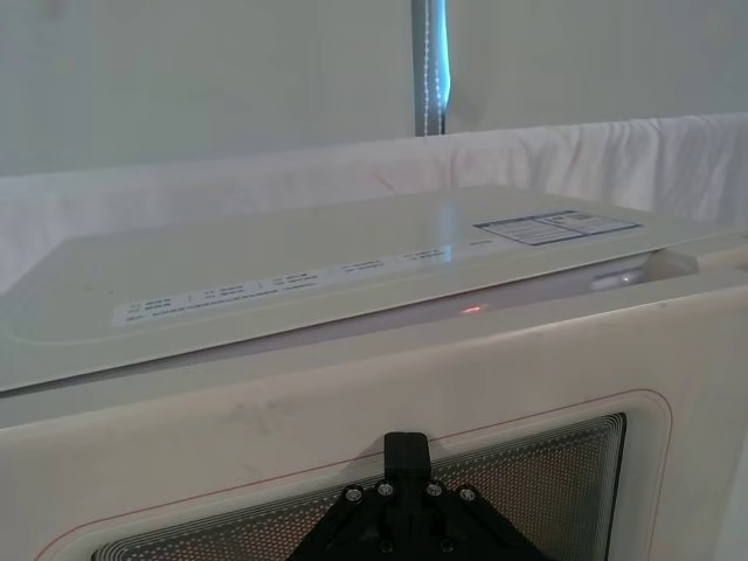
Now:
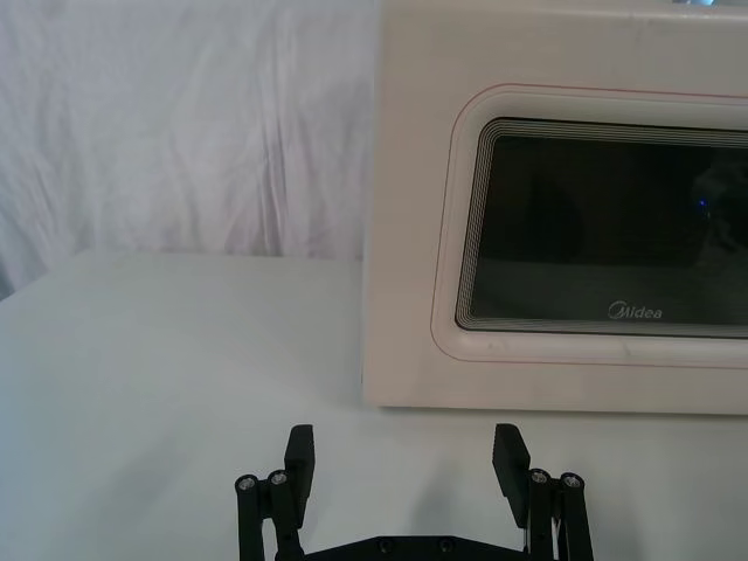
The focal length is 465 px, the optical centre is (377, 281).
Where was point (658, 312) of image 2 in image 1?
out of view
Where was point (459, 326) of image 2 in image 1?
out of view
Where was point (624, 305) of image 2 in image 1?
out of view
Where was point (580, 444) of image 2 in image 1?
out of view
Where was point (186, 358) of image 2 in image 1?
out of view
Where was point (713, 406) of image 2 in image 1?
out of view
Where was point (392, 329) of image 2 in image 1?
out of view
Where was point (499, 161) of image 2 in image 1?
out of view
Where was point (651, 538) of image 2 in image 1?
out of view
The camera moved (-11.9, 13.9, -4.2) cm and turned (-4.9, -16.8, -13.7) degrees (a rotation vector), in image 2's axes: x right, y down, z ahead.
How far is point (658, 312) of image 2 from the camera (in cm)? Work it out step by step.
Match in image 1: out of view, so can't triangulate
Depth by eye: about 29.0 cm
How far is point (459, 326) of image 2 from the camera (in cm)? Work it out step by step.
Match in image 1: out of view, so can't triangulate
Depth by eye: about 28.7 cm
